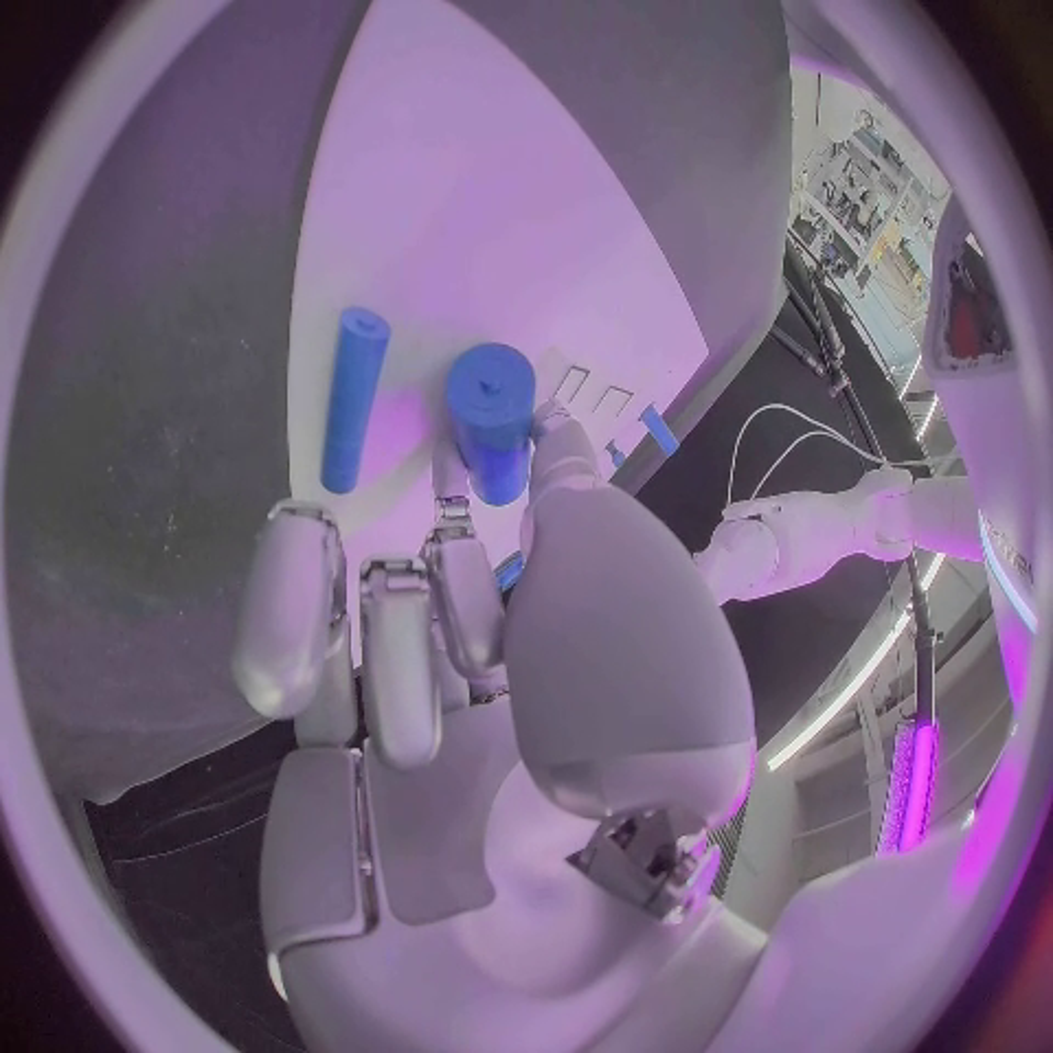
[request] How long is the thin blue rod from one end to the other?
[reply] 48mm
